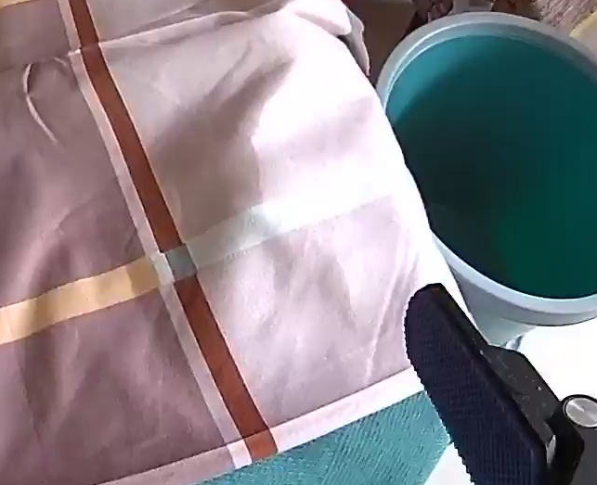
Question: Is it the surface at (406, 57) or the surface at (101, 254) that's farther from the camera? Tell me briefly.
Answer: The surface at (406, 57) lies farther out.

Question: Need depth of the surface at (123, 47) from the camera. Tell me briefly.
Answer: The depth is 255mm.

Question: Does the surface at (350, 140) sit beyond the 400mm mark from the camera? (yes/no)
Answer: No.

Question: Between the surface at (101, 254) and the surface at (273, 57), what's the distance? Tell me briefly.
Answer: Around 121mm.

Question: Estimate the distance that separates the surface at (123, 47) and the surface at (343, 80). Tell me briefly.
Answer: Straight line: 110mm.

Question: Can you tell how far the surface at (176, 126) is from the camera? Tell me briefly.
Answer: The surface at (176, 126) sits about 254mm away.

